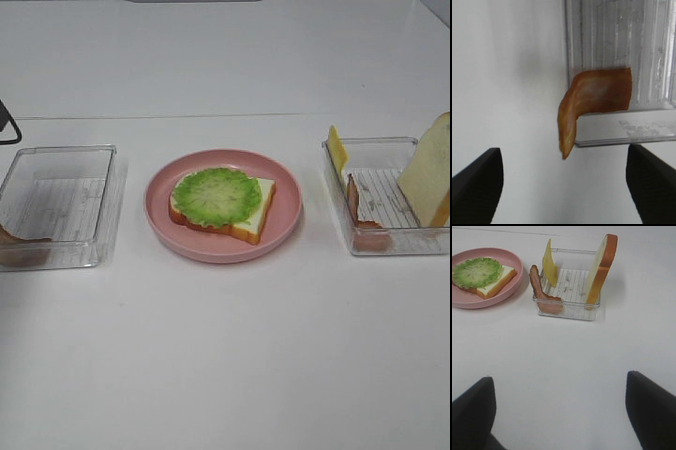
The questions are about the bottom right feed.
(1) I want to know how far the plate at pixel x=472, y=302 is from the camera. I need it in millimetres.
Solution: 466 millimetres, roughly.
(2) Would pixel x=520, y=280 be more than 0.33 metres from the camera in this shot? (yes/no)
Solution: Yes.
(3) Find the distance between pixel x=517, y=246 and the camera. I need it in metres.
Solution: Around 0.648 metres.
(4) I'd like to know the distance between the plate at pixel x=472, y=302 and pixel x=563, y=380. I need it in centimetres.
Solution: Roughly 24.3 centimetres.
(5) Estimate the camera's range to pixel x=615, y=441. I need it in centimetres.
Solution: Somewhere near 33.7 centimetres.
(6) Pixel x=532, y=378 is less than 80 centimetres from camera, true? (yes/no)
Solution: Yes.
